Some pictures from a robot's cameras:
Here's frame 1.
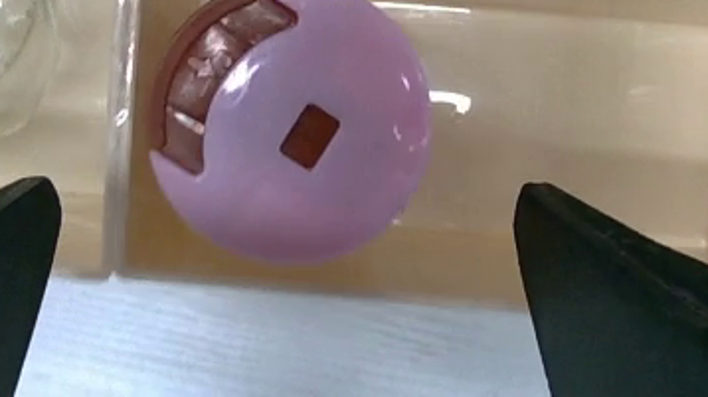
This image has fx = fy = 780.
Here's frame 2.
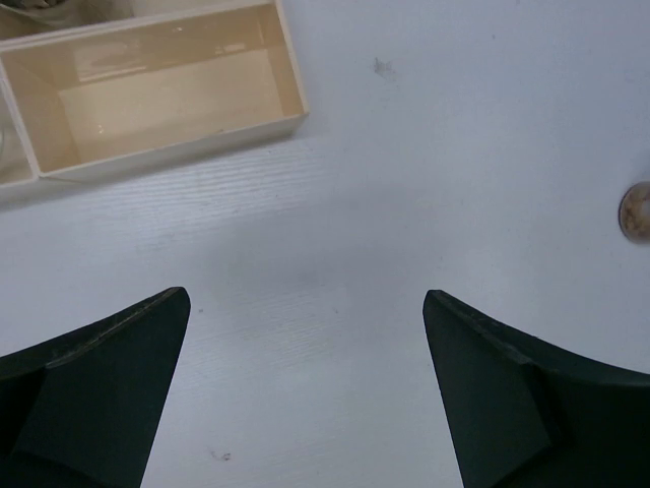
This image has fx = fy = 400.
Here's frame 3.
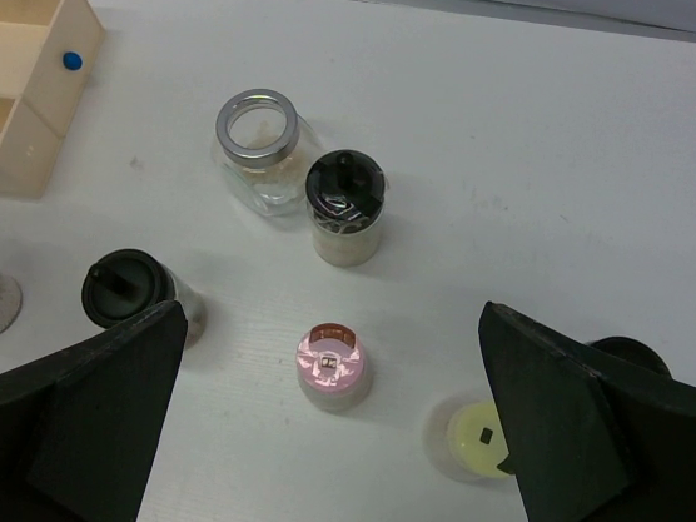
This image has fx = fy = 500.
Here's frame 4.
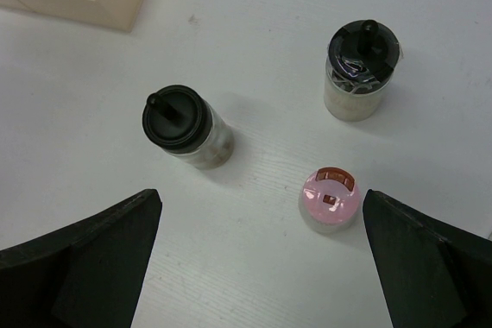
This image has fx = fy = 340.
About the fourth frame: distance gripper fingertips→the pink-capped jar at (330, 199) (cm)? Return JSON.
{"answer_cm": 14}

